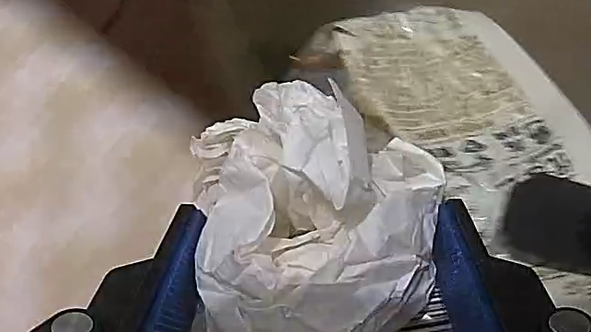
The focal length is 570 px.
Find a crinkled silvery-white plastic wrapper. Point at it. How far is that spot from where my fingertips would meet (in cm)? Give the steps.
Where the fingertips would meet: at (321, 231), depth: about 13.1 cm
Crinkled silvery-white plastic wrapper: at (314, 260), depth: about 10.9 cm
Ahead = object depth - fingertip depth = 10.9 - 13.1 = -2.2 cm
Right of the fingertips: about -0.1 cm
Down from the fingertips: about 0.0 cm
Straight-line distance = sqrt(ahead^2 + right^2 + down^2) = sqrt((-2.2)^2 + (-0.1)^2 + 0.0^2) = 2.2 cm
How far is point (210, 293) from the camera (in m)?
0.107
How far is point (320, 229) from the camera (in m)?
0.117
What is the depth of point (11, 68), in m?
0.167
